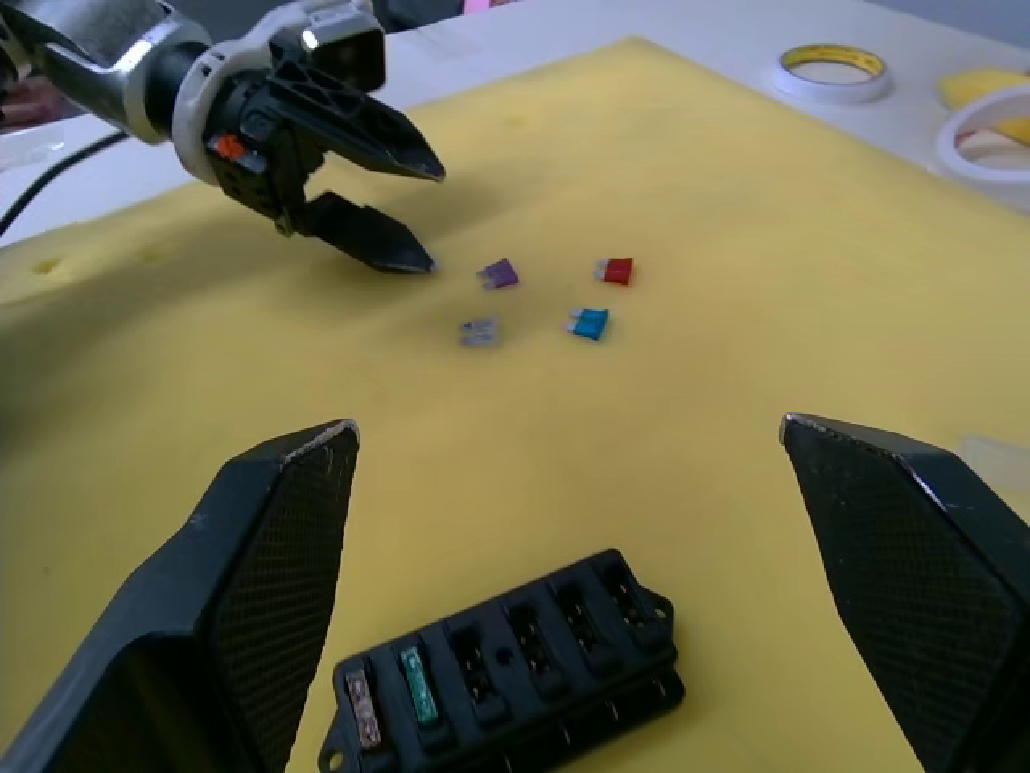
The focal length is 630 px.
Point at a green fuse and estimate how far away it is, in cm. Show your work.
Position in the image: (417, 683)
Endpoints: (408, 647), (430, 724)
Size in pixels = sqrt((430 - 408)^2 + (724 - 647)^2) = 80 px
True size: about 2.0 cm
Depth = focal length * true size / size in pixels = 630 * 2.0 / 80 = 15.8 cm
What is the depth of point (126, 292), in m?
0.32
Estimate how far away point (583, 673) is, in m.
0.16
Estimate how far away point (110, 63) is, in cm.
27.4
